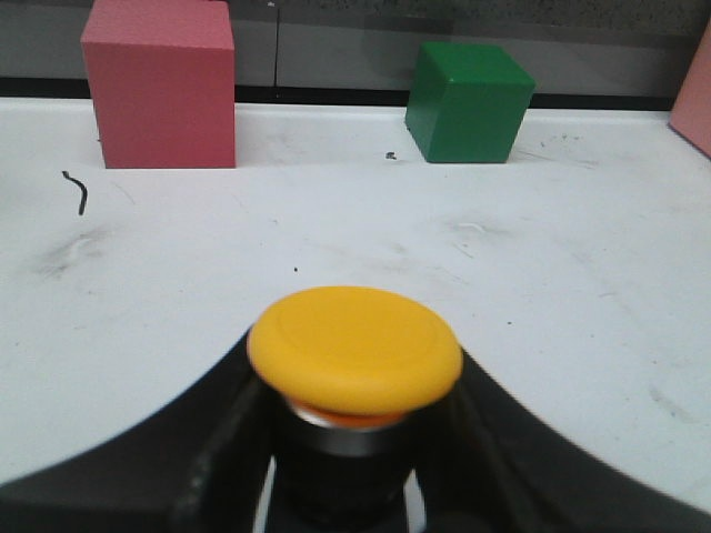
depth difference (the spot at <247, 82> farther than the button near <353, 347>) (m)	0.228
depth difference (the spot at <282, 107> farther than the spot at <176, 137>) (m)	0.073
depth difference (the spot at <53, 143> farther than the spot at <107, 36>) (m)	0.042
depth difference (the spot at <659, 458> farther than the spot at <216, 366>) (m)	0.079
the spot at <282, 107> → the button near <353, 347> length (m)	0.250
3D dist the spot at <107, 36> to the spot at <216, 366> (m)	0.179
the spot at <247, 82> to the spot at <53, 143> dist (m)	0.112
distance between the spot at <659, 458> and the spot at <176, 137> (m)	0.227
